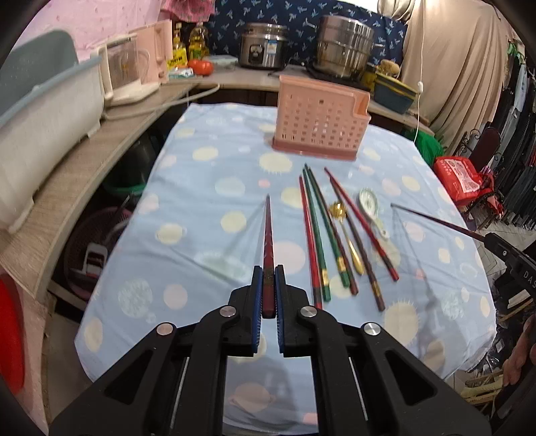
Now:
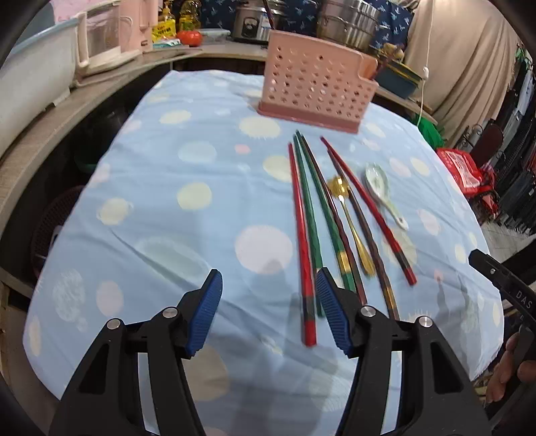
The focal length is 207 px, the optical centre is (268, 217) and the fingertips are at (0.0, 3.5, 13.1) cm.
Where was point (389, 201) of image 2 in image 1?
[377, 218]
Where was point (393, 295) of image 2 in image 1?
[379, 288]
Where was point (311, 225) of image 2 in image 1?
[317, 239]
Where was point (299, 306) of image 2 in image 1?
[310, 294]
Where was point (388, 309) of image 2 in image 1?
[375, 297]
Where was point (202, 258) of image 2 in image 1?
[244, 265]
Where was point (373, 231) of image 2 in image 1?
[364, 241]
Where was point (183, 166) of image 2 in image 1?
[220, 198]
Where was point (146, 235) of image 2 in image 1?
[201, 250]
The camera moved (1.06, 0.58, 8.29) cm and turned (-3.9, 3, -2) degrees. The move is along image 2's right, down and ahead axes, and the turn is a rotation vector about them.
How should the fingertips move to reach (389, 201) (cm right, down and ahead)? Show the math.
In image 1: (377, 218)
Lens distortion: too large to triangulate
Depth by eye: about 22.5 cm
Right of the camera: about 15.1 cm
Down from the camera: about -2.1 cm
From the fingertips = (right, down, depth) - fingertips = (15.1, -2.1, 22.5) - (0.0, 3.5, 13.1) = (15.1, -5.6, 9.4) cm
Between the fingers? no
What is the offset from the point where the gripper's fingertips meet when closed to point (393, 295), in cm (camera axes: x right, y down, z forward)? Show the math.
In image 1: (379, 288)
Lens distortion: too large to triangulate
Depth by eye: about 15.7 cm
Right of the camera: about 11.7 cm
Down from the camera: about 7.3 cm
From the fingertips = (right, down, depth) - fingertips = (11.7, 7.3, 15.7) - (0.0, 3.5, 13.1) = (11.7, 3.8, 2.6) cm
Between the fingers? no
